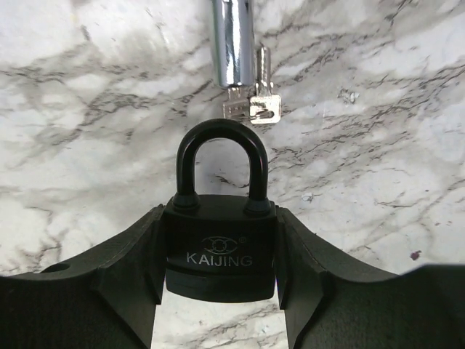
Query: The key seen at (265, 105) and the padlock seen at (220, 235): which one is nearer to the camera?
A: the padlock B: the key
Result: A
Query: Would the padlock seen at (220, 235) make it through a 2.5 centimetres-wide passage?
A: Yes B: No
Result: B
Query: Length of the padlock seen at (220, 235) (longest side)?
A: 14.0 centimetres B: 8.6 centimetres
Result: B
